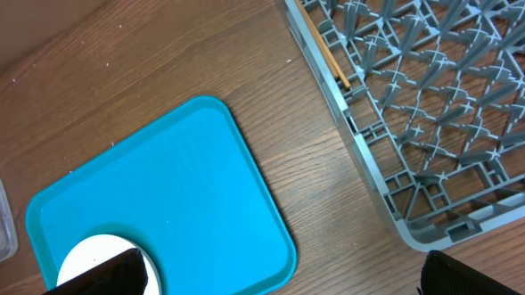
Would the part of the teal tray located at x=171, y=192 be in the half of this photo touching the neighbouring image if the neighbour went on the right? no
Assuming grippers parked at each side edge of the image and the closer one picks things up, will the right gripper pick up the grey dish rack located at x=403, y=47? yes
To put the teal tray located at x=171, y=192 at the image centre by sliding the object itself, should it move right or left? right
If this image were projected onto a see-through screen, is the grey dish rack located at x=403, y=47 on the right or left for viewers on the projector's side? right
